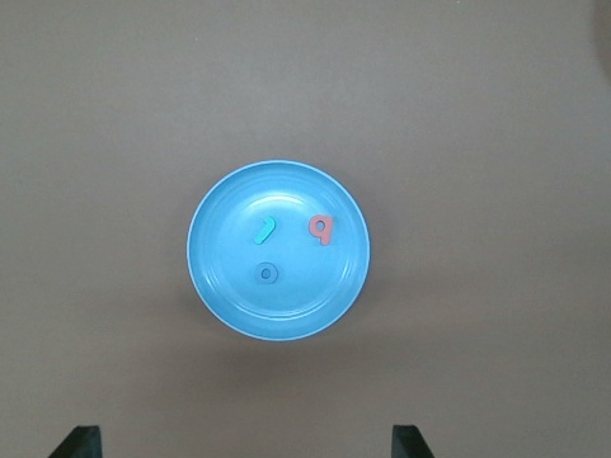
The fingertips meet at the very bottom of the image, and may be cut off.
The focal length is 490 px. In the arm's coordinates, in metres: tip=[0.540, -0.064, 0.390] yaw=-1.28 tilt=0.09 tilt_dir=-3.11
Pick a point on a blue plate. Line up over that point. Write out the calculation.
Blue plate: pixel (277, 235)
Spot straight below the gripper: (278, 246)
Error right in the image ~ 0.000 m
Error up in the image ~ 0.013 m
Image right, in the arm's axes = (cos(yaw), sin(yaw)) = (cos(-1.28), sin(-1.28)) = (0.287, -0.958)
Image up, in the arm's axes = (-sin(yaw), cos(yaw)) = (0.958, 0.287)
Move = error right * image right + error up * image up = 0.000 * (0.287, -0.958) + 0.013 * (0.958, 0.287) = (0.012, 0.004) m
New position = tip + move = (0.540, -0.064) + (0.012, 0.004) = (0.552, -0.060) m
Length of the move = sqrt(0.012**2 + 0.004**2) = 0.013 m
Already lined up (within 0.02 m)? 0.013 < 0.02, so yes
